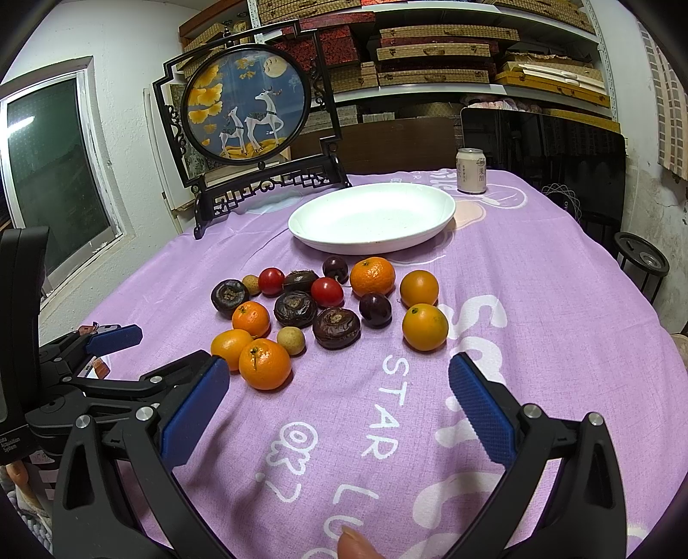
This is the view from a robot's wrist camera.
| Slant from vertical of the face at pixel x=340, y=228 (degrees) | 89 deg |
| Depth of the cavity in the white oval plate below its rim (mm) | 30 millimetres |
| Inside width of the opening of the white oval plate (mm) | 244 millimetres |
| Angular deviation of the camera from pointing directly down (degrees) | 56 deg |
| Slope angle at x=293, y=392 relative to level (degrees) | 0 deg |
